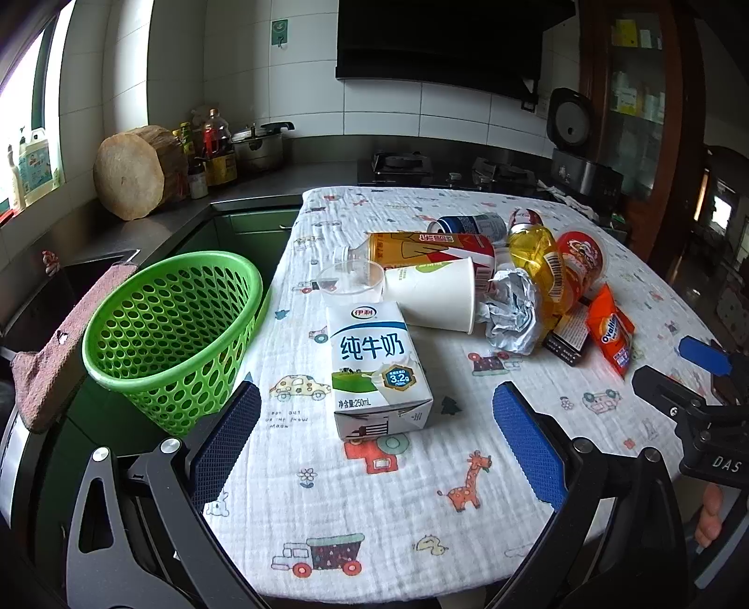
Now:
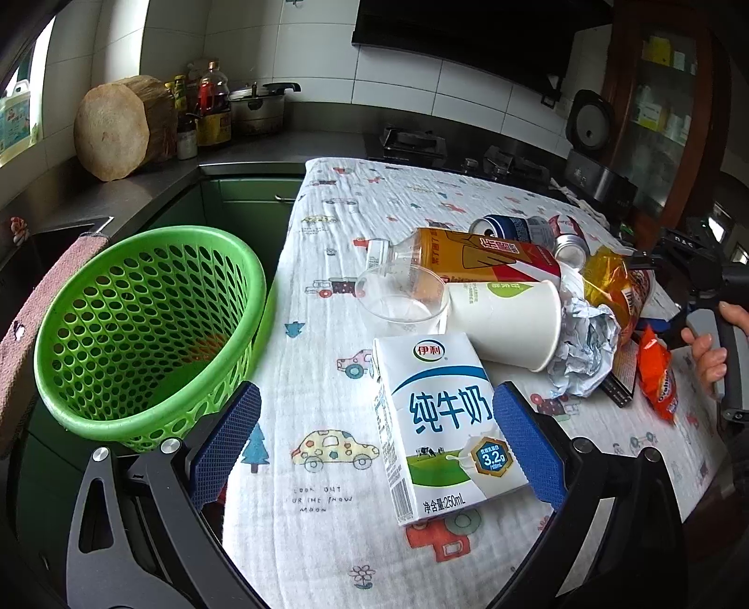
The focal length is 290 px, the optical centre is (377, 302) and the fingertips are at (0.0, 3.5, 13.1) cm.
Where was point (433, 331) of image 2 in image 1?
[370, 301]
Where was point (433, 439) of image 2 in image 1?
[354, 363]
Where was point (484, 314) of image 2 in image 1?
[409, 287]
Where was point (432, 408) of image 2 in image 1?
[358, 346]
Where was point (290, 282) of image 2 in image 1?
[281, 285]
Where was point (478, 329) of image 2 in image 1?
[406, 298]
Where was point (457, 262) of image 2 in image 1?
[397, 254]
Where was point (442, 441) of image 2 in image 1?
[360, 365]
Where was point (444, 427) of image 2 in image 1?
[364, 357]
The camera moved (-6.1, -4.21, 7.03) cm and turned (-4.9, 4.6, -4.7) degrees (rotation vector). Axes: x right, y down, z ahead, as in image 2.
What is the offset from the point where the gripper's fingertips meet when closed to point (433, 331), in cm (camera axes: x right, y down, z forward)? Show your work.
Match in image 1: (370, 301)
Lens distortion: small
Corrected for the turn = (370, 301) rotated by (4.9, -4.6, 4.7) degrees = (348, 275)
Parallax in x = 348 - 433 = -85 px
Pixels from centre = 348 - 377 = -29 px
Depth = (focal length * move right - pixels from centre * move ahead) / parallax = (290 * (-6.1) - (-29) * 7.03) / (-85) = (-1769 - (-203.87)) / (-85) = -1565.13 / (-85) = 18.4 cm
Right of the camera = (x - centre x) * depth / focal length = (433 - 377) * 18.4 / 290 = 3.6 cm
Down from the camera = (y - centre y) * depth / focal length = (331 - 302) * 18.4 / 290 = 1.8 cm
Offset = (right, down, depth) - fingertips = (3.6, 1.8, 18.4) - (0.0, 3.5, 13.1) = (3.6, -1.7, 5.3) cm
Would the fingertips close on that exact spot? no
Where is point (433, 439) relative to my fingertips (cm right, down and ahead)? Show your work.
Match in image 1: (354, 363)
Lens distortion: small
Corrected for the turn = (354, 363) rotated by (4.9, -4.6, 4.7) degrees = (327, 335)
Parallax in x = 327 - 433 = -106 px
Pixels from centre = 327 - 377 = -50 px
Depth = (focal length * move right - pixels from centre * move ahead) / parallax = (290 * (-6.1) - (-50) * 7.03) / (-106) = (-1769 - (-351.5)) / (-106) = -1417.5 / (-106) = 13.4 cm
Right of the camera ~ 2.8 cm
Down from the camera ~ 7.0 cm
Offset = (right, down, depth) - fingertips = (2.8, 7.0, 13.4) - (0.0, 3.5, 13.1) = (2.8, 3.5, 0.3) cm
Would the fingertips close on that exact spot? no
